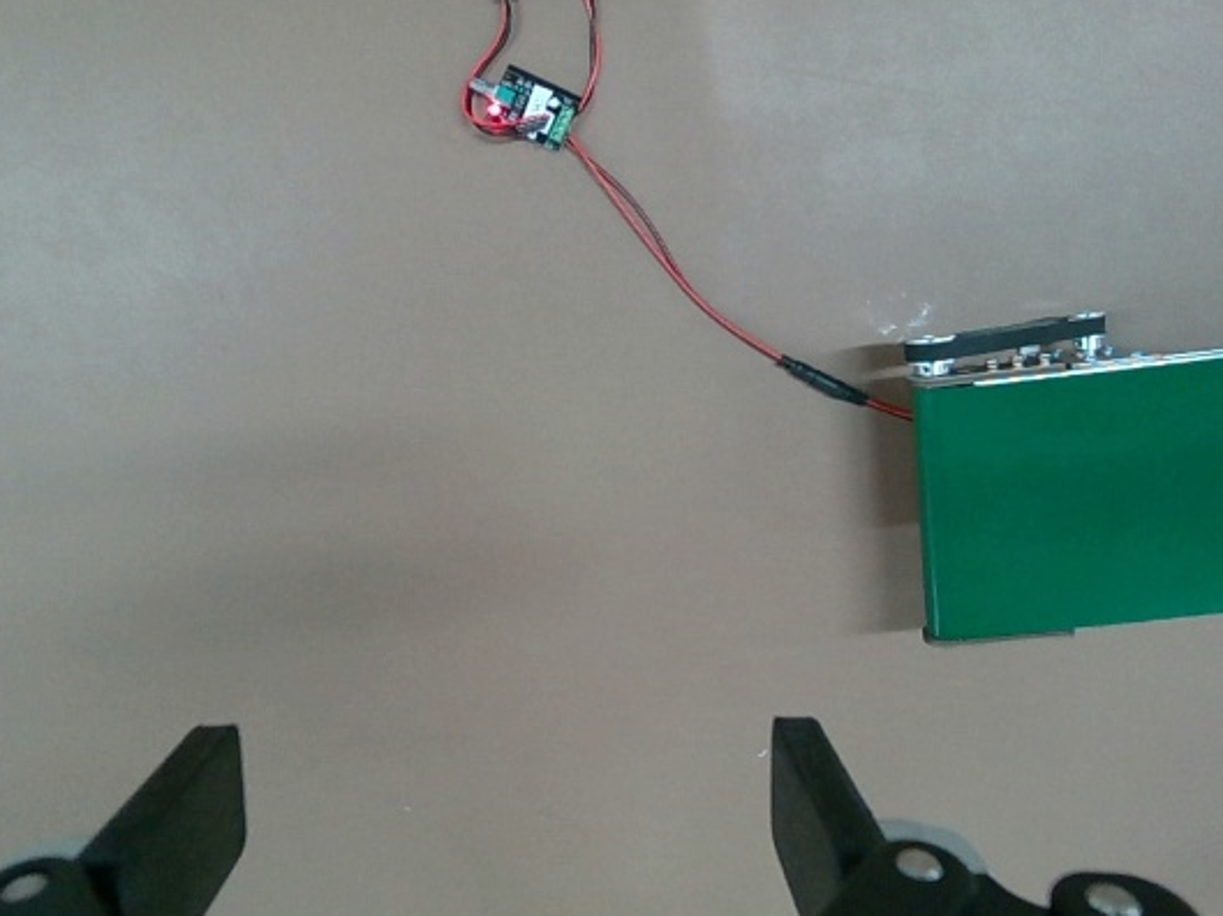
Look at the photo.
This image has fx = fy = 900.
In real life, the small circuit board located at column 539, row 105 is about 5.1 centimetres long.
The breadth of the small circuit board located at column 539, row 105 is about 3.4 centimetres.
